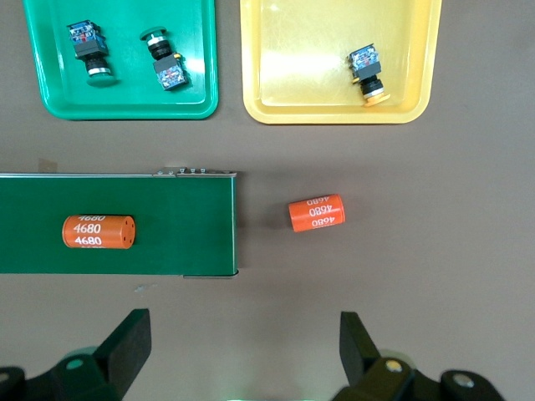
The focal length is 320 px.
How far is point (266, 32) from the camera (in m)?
0.457
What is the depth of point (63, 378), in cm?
9.9
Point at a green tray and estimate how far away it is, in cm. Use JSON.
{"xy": [126, 110], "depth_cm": 47.0}
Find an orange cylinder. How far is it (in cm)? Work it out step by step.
Position in the image: (98, 230)
Edges: (99, 215), (99, 247)
Apparent size = 247 - 215 = 32 px
Real size: about 4.4 cm
Depth = focal length * real size / apparent size = 320 * 4.4 / 32 = 44.0 cm
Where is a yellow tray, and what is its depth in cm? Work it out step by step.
Position in the image: (318, 113)
Edges: (242, 62), (434, 62)
Apparent size = 434 - 242 = 192 px
Real size: about 26.7 cm
Depth = focal length * real size / apparent size = 320 * 26.7 / 192 = 44.5 cm
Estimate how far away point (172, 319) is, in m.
0.591
